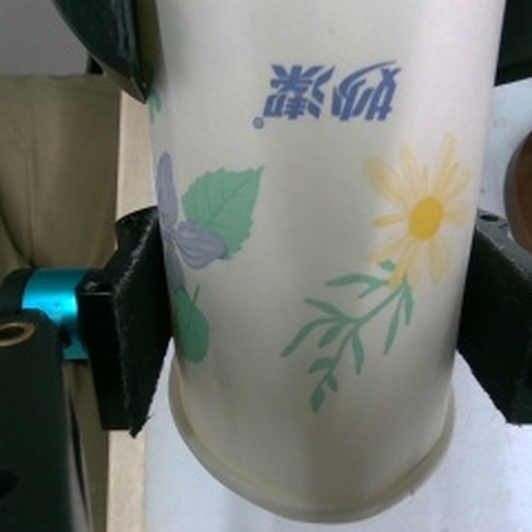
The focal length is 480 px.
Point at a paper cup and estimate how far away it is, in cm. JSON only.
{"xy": [318, 103], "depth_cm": 6.6}
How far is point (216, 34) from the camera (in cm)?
6.5
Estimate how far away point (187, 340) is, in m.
0.093
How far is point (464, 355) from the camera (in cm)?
10.3
